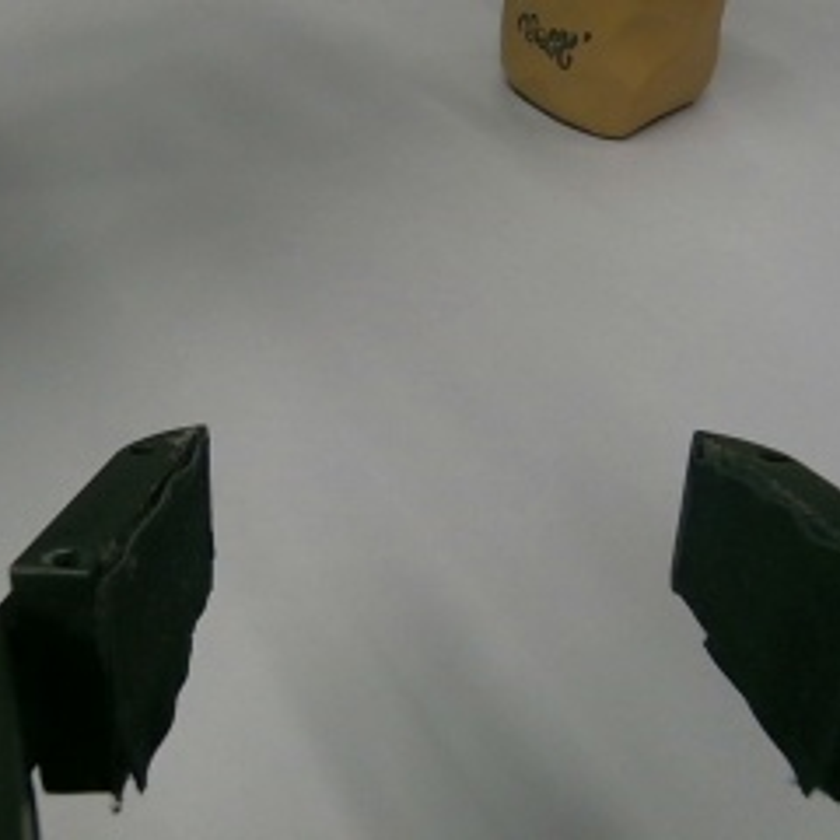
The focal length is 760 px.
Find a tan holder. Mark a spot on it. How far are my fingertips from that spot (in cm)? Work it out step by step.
Where the fingertips would meet: pixel (430, 464), depth ~ 11.2 cm
Tan holder: pixel (610, 57), depth ~ 27.0 cm
Ahead = object depth - fingertip depth = 27.0 - 11.2 = 15.8 cm
Right of the fingertips ~ 7.7 cm
Down from the fingertips ~ -13.6 cm
Straight-line distance = sqrt(ahead**2 + right**2 + down**2) = sqrt(15.8**2 + 7.7**2 + (-13.6)**2) = 22.2 cm
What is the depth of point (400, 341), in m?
0.24
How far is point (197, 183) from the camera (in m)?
0.31
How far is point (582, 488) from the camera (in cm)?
20.2
